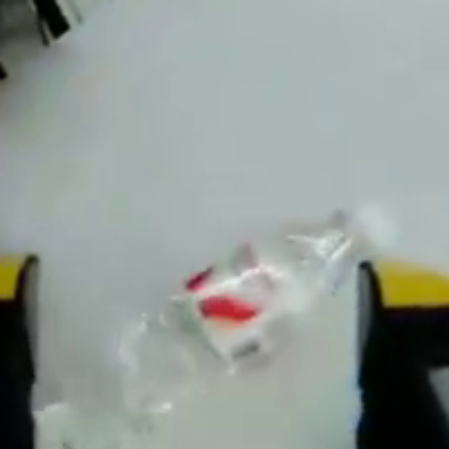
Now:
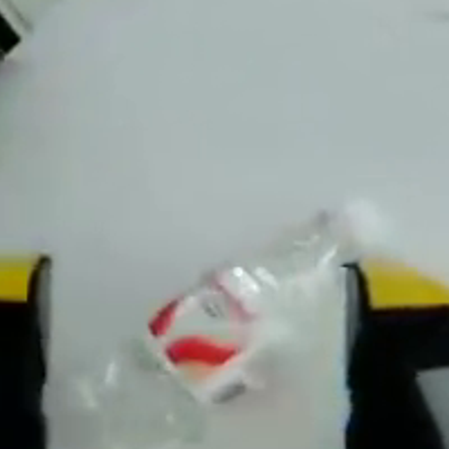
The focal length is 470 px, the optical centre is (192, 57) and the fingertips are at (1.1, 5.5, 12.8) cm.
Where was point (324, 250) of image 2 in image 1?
[340, 244]
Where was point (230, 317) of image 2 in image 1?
[256, 282]
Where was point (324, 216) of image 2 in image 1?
[341, 215]
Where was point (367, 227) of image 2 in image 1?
[379, 232]
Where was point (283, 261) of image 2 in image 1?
[306, 246]
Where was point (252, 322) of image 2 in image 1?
[274, 290]
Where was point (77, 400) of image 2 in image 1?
[98, 347]
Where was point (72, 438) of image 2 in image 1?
[89, 384]
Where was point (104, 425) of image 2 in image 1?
[123, 371]
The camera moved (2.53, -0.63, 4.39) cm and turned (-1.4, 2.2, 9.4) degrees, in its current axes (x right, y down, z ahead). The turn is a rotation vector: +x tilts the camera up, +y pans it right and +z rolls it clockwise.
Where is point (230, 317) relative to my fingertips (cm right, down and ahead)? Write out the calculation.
Same point in image 1: (256, 282)
Lens distortion: too large to triangulate
Estimated depth ≈ 17.0 cm
Right of the camera ≈ 1.5 cm
Down from the camera ≈ 10.6 cm
Offset = (right, down, depth) - fingertips = (1.5, 10.6, 17.0) - (1.1, 5.5, 12.8) = (0.4, 5.1, 4.2) cm
Between the fingers? no
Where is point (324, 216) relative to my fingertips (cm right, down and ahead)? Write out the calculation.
Same point in image 1: (341, 215)
Lens distortion: significant, but it mostly cancels in the depth
Corrected for the turn = (341, 215) rotated by (1.4, -2.2, -9.4) degrees = (343, 176)
Disparity in y = 176 - 216 = -40 px
Pixels from centre = 176 - 57 = 119 px
Depth = (focal length · move down - pixels from centre · move ahead) / disparity = (470 · (-0.63) - 119 · 4.39) / (-40) = (-296.1 - 522.41) / (-40) = -818.51 / (-40) = 20.5 cm
Right of the camera ≈ 6.1 cm
Down from the camera ≈ 7.4 cm
Offset = (right, down, depth) - fingertips = (6.1, 7.4, 20.5) - (1.1, 5.5, 12.8) = (5.0, 1.9, 7.7) cm
Between the fingers? no
